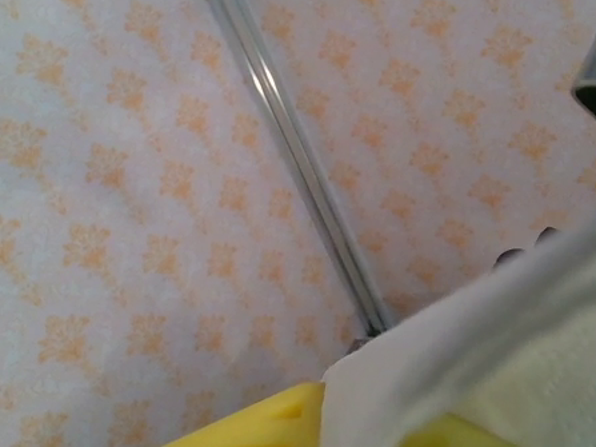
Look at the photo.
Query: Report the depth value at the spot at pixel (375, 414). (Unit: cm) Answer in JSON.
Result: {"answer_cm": 7.5}
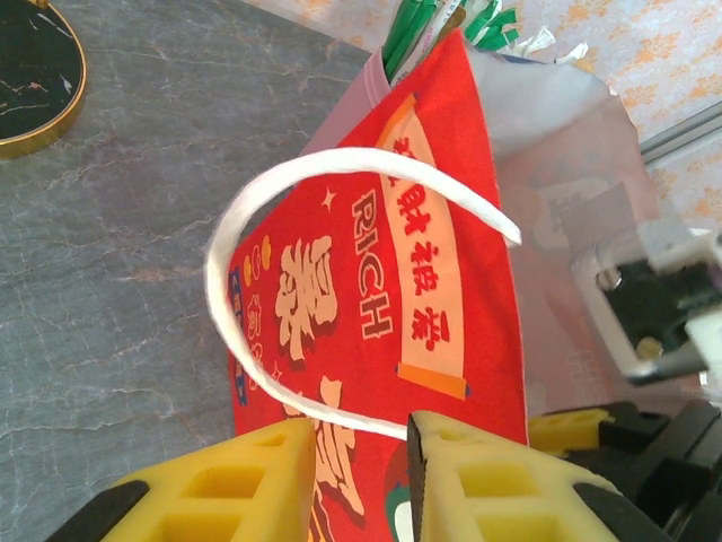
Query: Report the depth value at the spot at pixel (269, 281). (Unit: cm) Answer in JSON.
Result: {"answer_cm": 25.1}
